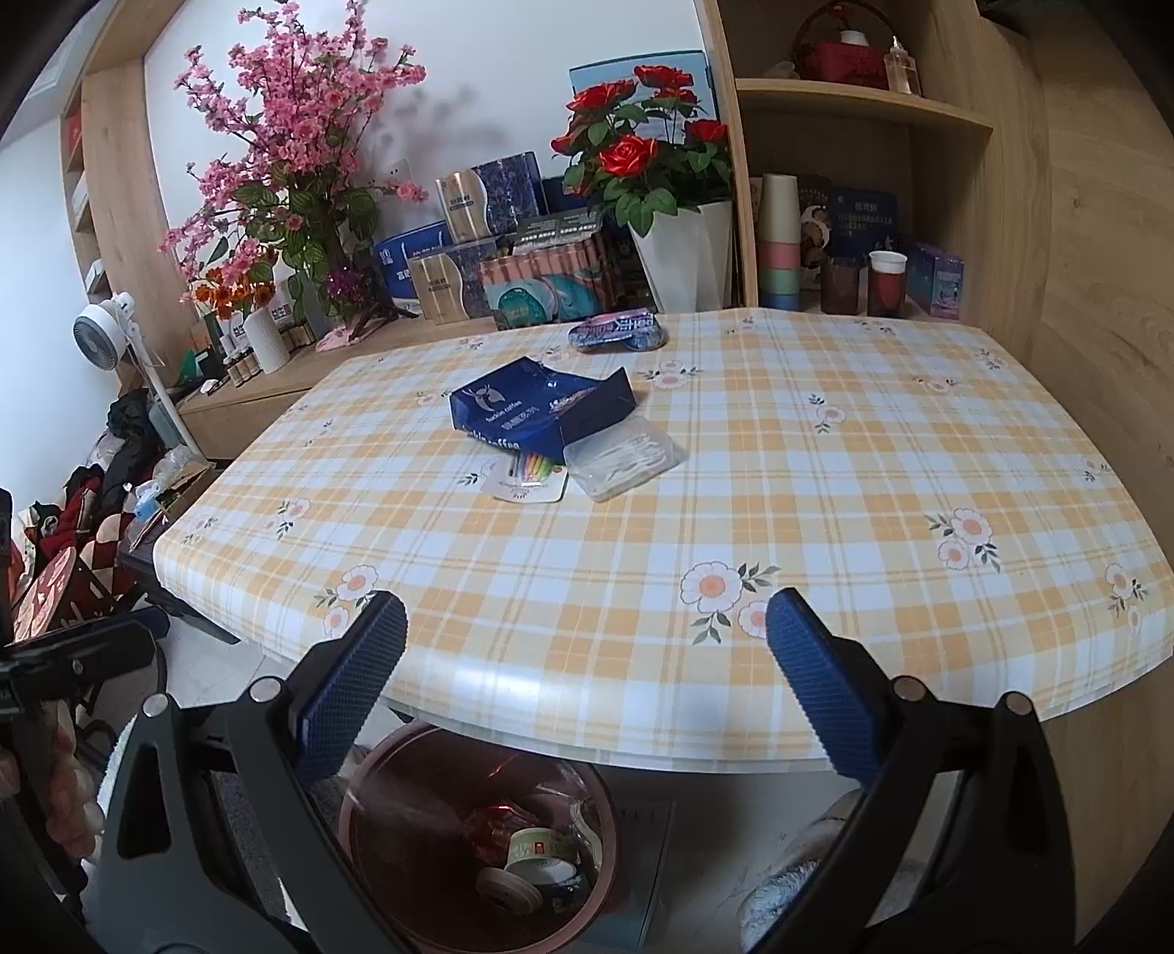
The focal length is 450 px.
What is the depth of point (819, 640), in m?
0.083
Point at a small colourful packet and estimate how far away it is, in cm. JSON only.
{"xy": [637, 329], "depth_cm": 56.2}
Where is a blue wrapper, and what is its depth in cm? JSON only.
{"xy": [523, 405], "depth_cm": 45.3}
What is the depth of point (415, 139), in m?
0.853
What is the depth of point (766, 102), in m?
0.481
